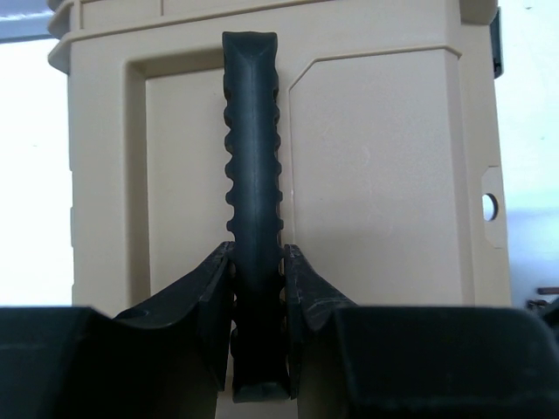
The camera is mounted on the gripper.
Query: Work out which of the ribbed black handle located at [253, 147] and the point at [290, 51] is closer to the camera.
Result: ribbed black handle located at [253, 147]
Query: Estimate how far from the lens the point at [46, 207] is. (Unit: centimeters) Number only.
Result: 39.9
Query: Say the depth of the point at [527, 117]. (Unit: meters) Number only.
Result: 0.397
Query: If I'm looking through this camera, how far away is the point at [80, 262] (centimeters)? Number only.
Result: 18.4
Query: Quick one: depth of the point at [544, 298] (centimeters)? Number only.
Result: 38.8
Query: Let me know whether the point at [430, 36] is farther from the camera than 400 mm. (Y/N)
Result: N
